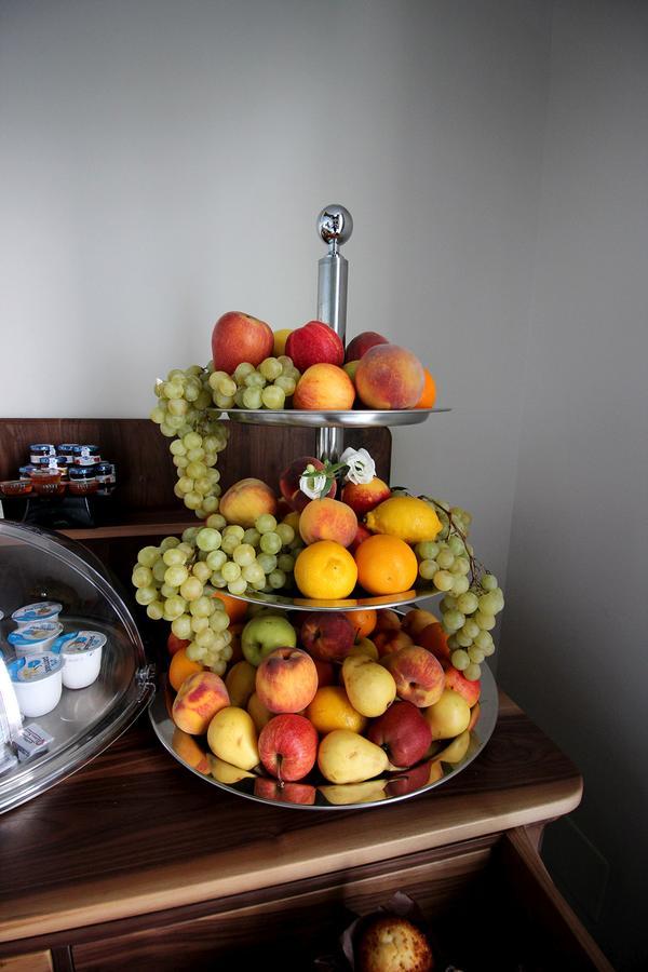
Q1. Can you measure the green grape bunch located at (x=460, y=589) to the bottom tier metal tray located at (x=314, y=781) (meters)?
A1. The distance is about 0.276 meters.

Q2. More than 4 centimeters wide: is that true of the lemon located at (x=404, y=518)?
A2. Yes

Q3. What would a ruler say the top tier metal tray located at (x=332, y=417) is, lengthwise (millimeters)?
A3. Probably 241 millimeters.

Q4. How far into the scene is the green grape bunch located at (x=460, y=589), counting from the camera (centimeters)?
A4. Roughly 77.0 centimeters.

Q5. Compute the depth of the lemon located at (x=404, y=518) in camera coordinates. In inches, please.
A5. I'd estimate 30.9 inches.

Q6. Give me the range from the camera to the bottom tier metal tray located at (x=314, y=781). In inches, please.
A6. The bottom tier metal tray located at (x=314, y=781) sits about 27.9 inches away.

